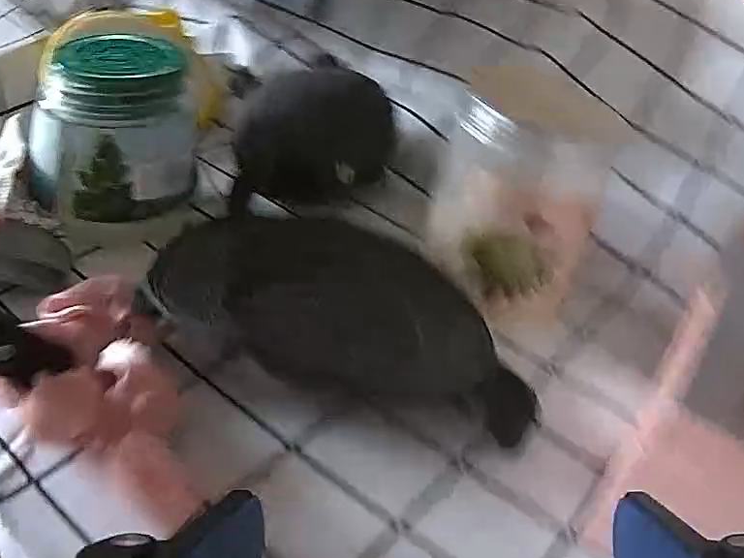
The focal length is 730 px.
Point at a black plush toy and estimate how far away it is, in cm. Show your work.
Pixel: (315, 135)
Endpoints: (234, 145), (393, 123)
Span in pixels = √((393 - 234)² + (145 - 123)²) = 161 px
Real span ≈ 8.0 cm
Distance = focal length × real span / span in pixels = 730 × 8.0 / 161 = 36.3 cm
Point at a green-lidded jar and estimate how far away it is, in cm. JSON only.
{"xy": [115, 135], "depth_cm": 27.4}
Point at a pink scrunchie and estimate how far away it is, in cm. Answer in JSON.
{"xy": [115, 406], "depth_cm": 21.3}
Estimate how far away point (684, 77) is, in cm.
37.2
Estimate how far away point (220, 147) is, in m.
0.405
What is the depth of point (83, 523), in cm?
20.2
